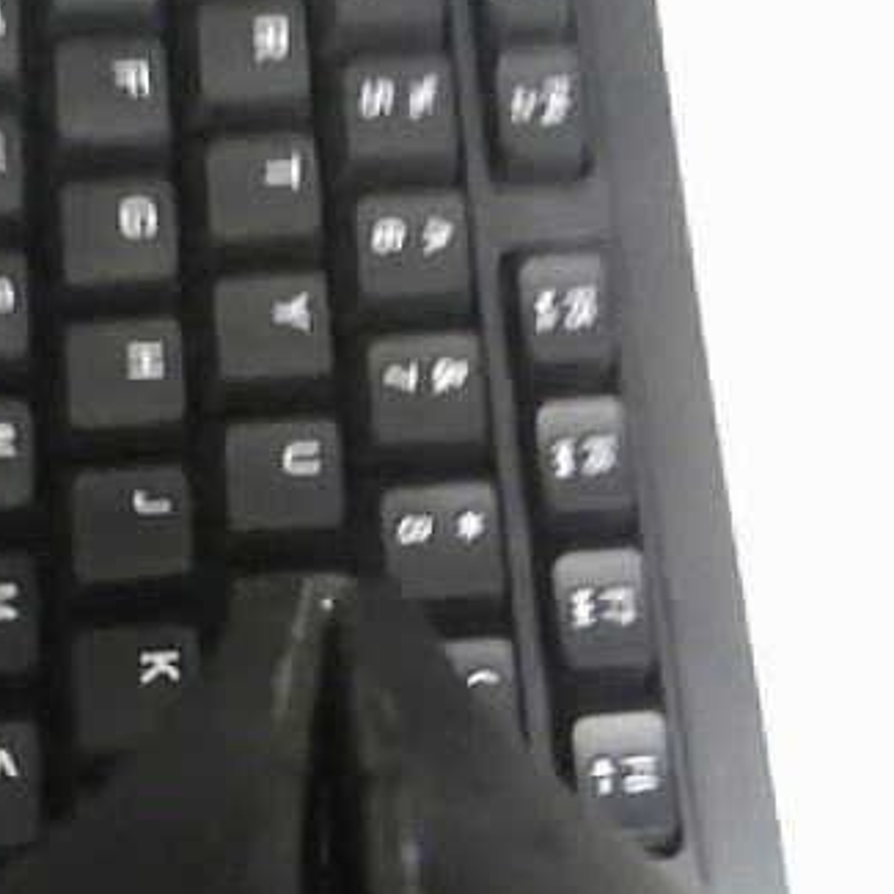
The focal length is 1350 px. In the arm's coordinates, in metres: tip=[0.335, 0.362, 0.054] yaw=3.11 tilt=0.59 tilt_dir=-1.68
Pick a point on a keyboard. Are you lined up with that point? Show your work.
Keyboard: pixel (138, 191)
Spot straight below the gripper: (296, 735)
Gap right in the image: about -0.022 m
Gap up in the image: about 0.067 m
Image right, in the arm's axes = (cos(yaw), sin(yaw)) = (cos(3.11), sin(3.11)) = (-1.000, 0.032)
Image up, in the arm's axes = (-sin(yaw), cos(yaw)) = (-0.032, -1.000)
Move = gap right * image right + gap up * image up = -0.022 * (-1.000, 0.032) + 0.067 * (-0.032, -1.000) = (0.020, -0.068) m
Target = tip + move = (0.335, 0.362) + (0.020, -0.068) = (0.355, 0.294) m
Length of the move = sqrt(0.020^2 + (-0.068)^2) = 0.071 m
Lined up (within 0.02 m)? 0.071 >= 0.02, so no
